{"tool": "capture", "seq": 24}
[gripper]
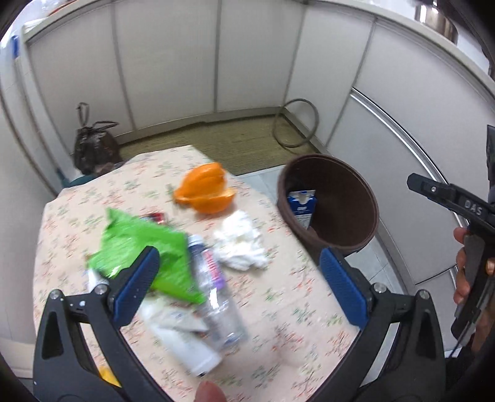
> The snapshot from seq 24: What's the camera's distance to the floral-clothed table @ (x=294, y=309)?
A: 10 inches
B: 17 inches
A
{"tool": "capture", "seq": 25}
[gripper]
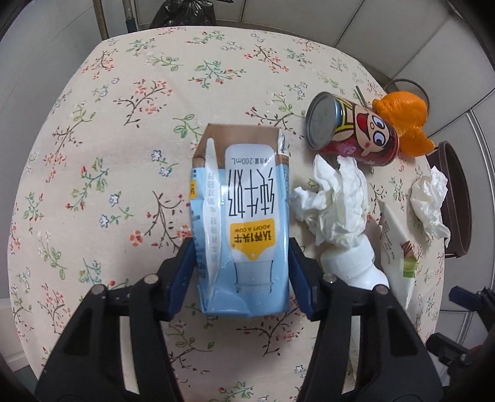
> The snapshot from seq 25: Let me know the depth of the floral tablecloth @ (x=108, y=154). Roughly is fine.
5 inches
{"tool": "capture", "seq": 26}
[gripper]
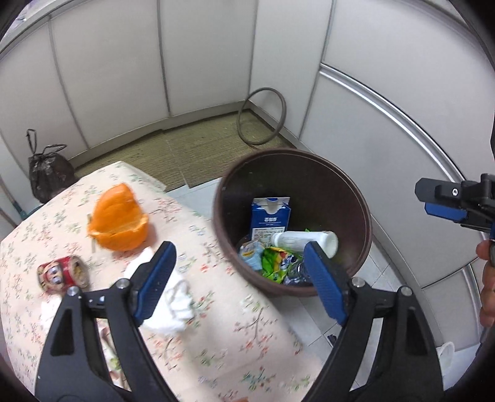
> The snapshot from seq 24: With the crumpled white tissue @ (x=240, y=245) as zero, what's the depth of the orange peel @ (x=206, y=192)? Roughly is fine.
2 inches
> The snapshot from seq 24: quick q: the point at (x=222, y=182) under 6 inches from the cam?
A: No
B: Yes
A
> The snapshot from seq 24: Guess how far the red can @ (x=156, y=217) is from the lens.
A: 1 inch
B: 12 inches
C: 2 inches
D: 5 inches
B
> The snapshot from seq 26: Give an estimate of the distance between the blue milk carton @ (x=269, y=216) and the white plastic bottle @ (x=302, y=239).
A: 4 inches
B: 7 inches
A
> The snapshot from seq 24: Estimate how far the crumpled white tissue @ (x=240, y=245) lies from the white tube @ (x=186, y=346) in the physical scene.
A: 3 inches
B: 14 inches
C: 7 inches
C
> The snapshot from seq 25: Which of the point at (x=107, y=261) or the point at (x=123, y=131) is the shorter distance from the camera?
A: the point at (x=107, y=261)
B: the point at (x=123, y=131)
A
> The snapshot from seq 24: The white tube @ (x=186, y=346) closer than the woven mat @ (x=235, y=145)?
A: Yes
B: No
A
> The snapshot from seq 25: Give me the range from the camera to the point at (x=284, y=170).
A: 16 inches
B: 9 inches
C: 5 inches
C
